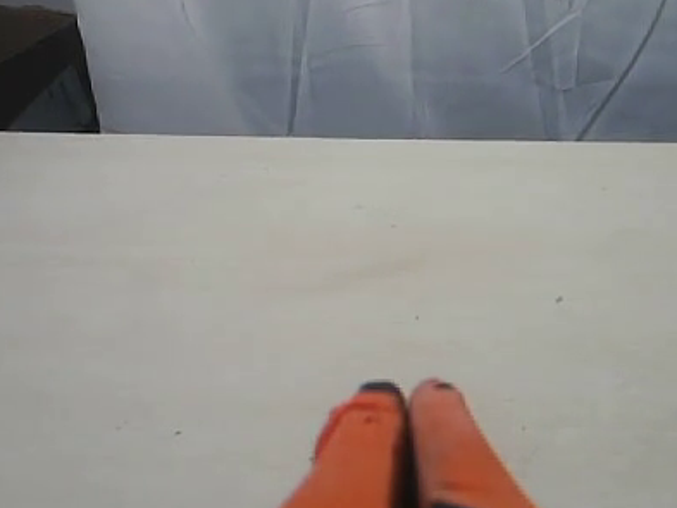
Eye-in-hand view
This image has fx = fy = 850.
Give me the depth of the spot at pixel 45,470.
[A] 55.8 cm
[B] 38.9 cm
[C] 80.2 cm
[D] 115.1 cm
B
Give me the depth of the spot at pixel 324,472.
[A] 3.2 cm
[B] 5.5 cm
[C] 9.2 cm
C
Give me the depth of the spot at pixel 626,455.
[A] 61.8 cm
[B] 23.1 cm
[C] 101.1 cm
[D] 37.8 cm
D
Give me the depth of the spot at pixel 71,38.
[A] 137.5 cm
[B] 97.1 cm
B
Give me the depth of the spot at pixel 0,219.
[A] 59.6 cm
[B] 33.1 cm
A
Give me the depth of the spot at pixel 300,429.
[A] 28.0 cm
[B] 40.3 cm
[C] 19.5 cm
B
